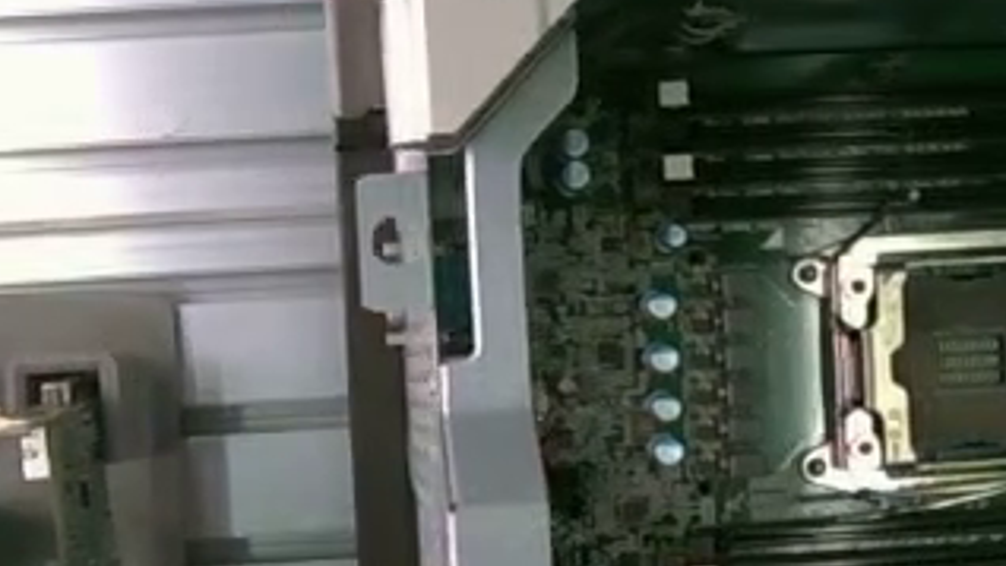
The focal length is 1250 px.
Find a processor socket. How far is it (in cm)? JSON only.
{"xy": [972, 343], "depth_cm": 36.0}
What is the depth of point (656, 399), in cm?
35.4
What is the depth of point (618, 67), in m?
0.353
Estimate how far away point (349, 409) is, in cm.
36.2
